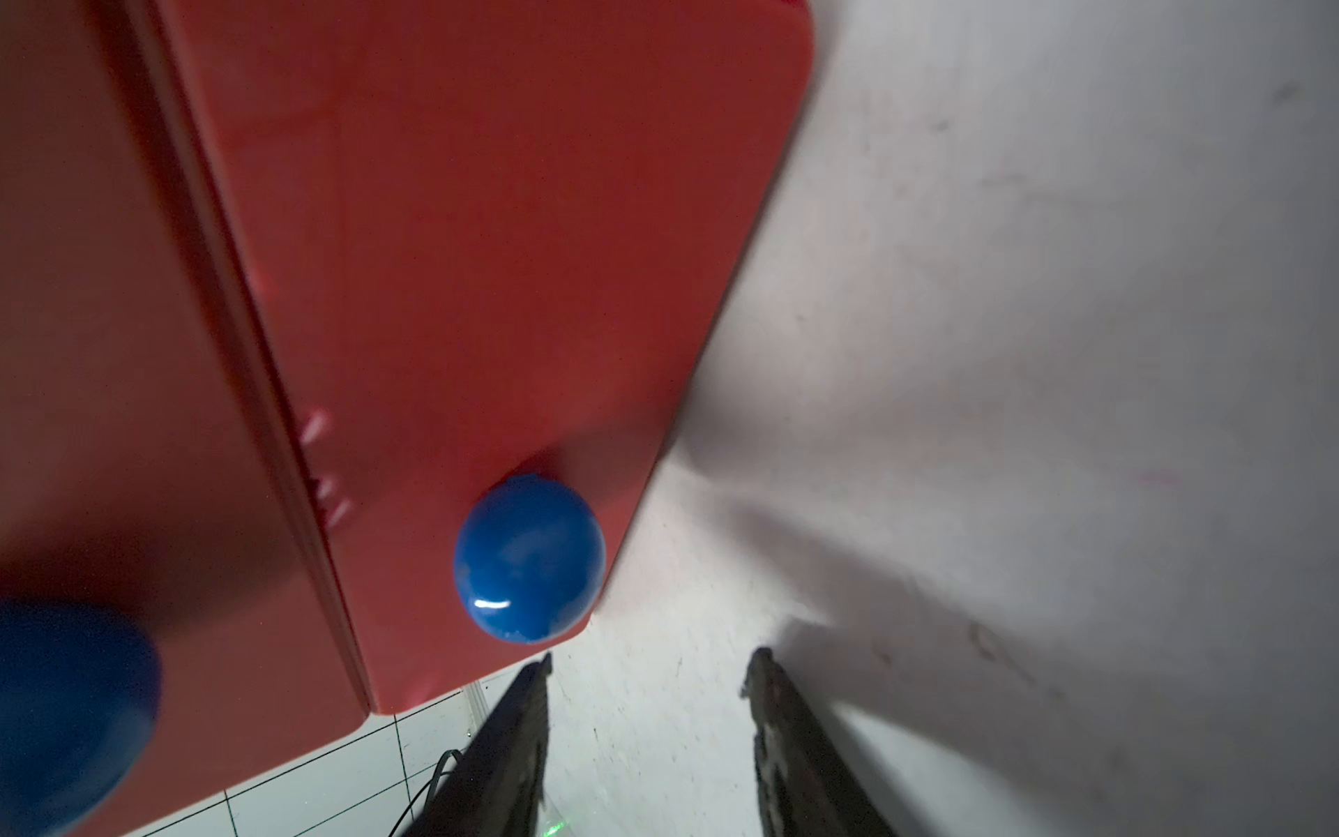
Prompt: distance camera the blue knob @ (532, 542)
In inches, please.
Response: Its depth is about 3.6 inches.

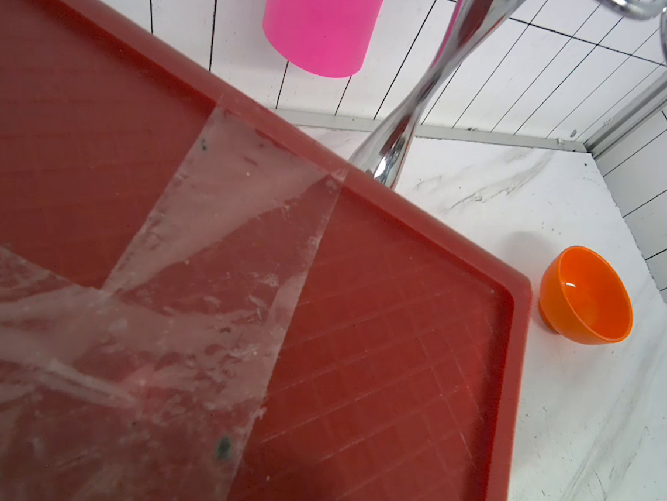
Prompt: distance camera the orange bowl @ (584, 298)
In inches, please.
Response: Its depth is about 18.6 inches.

